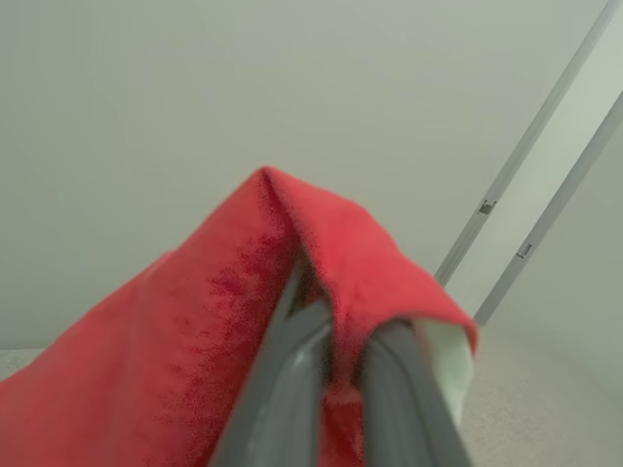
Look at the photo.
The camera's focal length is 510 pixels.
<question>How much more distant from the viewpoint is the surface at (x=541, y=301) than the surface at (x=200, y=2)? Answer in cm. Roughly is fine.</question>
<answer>50</answer>
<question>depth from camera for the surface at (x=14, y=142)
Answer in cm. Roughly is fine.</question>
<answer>54</answer>
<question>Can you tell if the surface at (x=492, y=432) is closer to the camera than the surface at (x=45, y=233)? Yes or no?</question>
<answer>yes</answer>
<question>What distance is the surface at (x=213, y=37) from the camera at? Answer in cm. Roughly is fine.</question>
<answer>59</answer>
